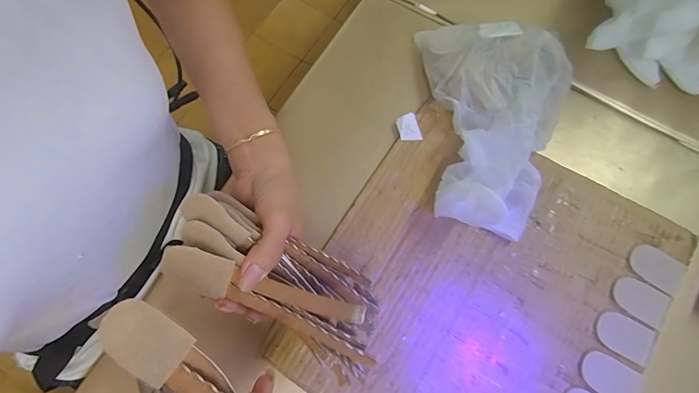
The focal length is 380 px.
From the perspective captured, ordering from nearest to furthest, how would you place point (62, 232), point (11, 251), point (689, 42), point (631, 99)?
1. point (11, 251)
2. point (62, 232)
3. point (689, 42)
4. point (631, 99)

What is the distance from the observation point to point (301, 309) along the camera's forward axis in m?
0.254

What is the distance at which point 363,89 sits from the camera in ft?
1.335

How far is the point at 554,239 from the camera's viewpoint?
0.355 meters

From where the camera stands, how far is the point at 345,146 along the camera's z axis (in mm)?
387

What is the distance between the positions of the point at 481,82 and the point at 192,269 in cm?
29.8

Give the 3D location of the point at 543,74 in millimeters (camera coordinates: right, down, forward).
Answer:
(191, -120, 373)

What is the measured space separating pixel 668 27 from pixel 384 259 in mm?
347

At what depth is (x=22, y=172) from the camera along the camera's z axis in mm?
177

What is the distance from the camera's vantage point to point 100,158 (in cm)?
20.5

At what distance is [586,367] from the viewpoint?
324mm

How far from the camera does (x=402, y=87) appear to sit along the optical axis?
0.406m

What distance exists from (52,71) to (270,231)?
0.481 feet

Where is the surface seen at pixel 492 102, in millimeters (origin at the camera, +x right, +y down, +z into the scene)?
(134, -88, 356)

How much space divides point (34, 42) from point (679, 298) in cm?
49.4

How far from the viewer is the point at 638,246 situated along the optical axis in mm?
351

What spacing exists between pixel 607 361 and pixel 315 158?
12.52 inches

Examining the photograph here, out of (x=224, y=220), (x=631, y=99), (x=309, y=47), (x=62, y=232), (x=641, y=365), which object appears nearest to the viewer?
(x=62, y=232)

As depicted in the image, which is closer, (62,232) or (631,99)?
(62,232)

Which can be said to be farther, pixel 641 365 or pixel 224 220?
pixel 641 365

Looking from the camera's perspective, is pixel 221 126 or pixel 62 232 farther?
pixel 221 126

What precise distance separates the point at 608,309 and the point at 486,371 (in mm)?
124

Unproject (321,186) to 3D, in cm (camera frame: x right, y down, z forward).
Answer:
(-2.8, -1.0, 37.0)
